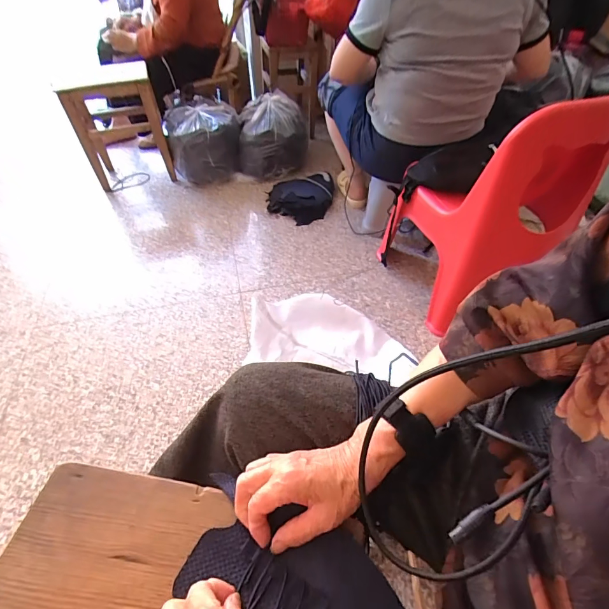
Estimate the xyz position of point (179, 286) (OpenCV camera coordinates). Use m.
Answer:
(-0.397, -0.058, 1.168)

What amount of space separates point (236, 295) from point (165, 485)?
2.605 feet

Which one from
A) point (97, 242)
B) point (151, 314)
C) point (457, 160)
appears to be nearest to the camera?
point (457, 160)

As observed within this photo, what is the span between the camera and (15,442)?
0.826m

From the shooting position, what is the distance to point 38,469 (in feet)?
2.580

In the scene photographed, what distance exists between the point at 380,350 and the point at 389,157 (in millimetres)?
598

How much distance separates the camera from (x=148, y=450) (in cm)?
81.5

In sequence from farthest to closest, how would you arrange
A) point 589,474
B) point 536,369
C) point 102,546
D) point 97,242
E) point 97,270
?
point 97,242
point 97,270
point 102,546
point 536,369
point 589,474

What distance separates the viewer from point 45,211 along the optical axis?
153.5 centimetres

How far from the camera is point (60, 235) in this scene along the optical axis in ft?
4.802

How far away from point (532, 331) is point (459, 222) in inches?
23.26

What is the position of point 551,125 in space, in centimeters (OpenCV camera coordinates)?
(44.7, -32.4, 66.2)

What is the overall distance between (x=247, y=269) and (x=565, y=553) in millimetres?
1101

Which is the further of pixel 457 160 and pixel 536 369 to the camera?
pixel 457 160

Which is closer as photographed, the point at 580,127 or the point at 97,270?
the point at 580,127

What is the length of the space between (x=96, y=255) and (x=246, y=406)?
1171 millimetres

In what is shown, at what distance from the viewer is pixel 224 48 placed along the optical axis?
1770 millimetres

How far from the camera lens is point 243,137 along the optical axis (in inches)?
60.73

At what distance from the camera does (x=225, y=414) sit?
43.5 cm

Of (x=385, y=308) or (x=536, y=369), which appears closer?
(x=536, y=369)

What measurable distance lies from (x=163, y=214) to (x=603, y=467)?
5.007 ft

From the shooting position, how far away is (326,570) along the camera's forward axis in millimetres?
329

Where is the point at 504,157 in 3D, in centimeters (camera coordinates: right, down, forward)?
(38.5, -28.4, 70.5)
